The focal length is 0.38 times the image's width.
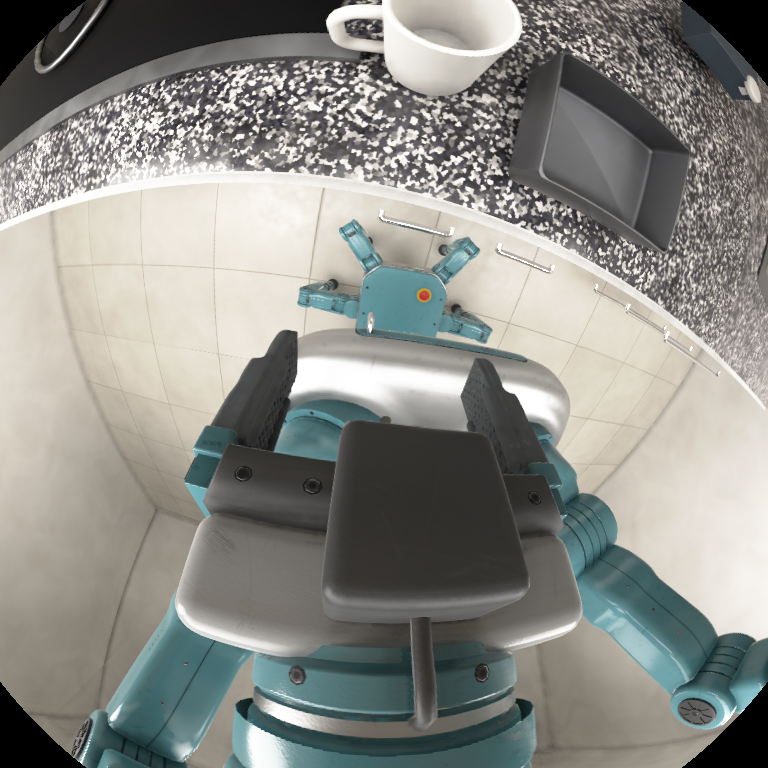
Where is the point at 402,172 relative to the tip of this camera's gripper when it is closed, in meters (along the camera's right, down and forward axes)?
(0.014, -0.161, 0.036)

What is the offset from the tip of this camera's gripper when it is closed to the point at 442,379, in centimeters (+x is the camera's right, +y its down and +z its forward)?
(7.1, 0.5, 19.7)

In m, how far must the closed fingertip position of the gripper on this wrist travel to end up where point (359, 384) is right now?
0.197

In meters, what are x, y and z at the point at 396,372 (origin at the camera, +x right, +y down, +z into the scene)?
(0.015, -0.014, 0.349)

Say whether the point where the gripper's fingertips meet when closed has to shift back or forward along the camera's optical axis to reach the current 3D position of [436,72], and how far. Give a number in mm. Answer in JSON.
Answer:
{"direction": "back", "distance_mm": 51}

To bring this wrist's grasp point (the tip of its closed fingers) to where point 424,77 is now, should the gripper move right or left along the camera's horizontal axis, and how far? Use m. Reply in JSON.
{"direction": "right", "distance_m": 0.027}

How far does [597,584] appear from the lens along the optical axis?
0.714 feet

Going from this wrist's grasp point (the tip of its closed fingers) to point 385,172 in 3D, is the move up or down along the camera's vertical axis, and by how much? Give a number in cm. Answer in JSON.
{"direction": "up", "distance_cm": 16.1}

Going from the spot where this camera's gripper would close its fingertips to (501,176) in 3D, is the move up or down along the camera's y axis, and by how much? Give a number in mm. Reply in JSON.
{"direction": "up", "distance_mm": 166}

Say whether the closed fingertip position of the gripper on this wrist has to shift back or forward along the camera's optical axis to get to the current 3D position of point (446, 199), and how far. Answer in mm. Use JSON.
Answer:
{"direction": "forward", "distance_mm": 49}

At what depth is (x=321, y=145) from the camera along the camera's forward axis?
0.583 feet

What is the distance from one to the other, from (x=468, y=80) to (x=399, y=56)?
2.06 inches

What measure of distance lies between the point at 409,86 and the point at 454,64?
0.224ft

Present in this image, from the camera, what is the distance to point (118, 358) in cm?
131.2

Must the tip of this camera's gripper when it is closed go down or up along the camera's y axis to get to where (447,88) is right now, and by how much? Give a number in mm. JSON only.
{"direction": "up", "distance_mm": 205}

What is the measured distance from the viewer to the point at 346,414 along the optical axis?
1.138ft

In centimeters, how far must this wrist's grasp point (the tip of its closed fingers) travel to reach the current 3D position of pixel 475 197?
17.2

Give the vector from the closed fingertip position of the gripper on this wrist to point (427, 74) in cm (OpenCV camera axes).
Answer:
(2.8, -19.1, -4.6)

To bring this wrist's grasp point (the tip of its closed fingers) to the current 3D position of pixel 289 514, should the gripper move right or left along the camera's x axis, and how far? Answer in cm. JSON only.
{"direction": "left", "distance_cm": 2.2}
